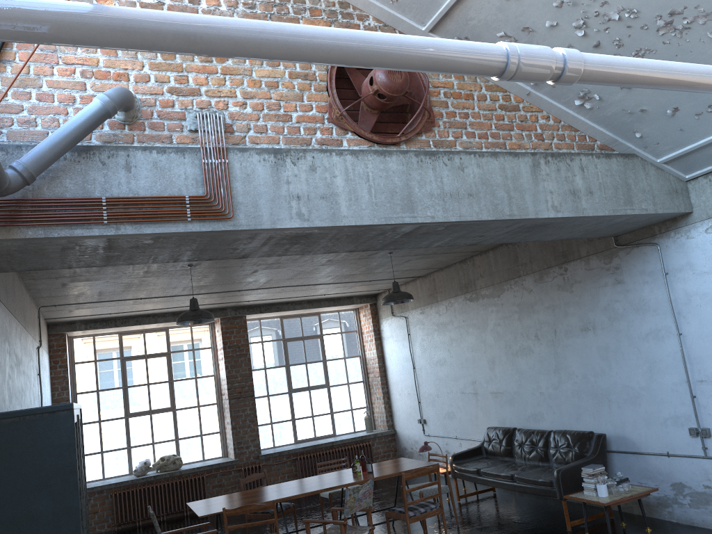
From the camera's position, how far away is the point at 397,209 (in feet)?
17.4

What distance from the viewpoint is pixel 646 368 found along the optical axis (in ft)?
24.3

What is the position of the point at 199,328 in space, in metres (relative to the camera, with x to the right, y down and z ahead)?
(-3.40, 1.34, 13.42)

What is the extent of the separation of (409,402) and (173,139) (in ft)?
31.1

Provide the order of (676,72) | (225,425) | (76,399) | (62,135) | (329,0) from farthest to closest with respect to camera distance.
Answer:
(225,425) > (76,399) > (329,0) > (62,135) > (676,72)

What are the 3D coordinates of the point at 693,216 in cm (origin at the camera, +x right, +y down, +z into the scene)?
(368, -55, 673)

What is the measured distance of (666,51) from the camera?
5198mm

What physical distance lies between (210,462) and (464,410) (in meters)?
5.30

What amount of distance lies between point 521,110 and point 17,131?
4.51 metres

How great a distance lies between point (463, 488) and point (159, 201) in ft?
26.7

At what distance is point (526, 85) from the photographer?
607 cm

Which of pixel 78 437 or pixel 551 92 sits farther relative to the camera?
pixel 551 92

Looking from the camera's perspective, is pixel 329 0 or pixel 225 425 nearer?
pixel 329 0

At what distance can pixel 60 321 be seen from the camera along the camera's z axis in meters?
11.5

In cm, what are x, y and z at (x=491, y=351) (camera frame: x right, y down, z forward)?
(226, 141, 1029)

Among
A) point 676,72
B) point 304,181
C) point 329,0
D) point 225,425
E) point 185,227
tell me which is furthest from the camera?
point 225,425

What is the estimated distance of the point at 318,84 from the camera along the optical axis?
17.6ft

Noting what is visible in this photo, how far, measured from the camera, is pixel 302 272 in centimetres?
985

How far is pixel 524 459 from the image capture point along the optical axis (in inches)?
353

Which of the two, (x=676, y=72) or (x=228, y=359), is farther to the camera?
(x=228, y=359)

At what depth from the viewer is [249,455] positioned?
492 inches

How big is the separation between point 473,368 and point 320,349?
4.59 meters

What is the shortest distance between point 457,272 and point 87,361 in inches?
298
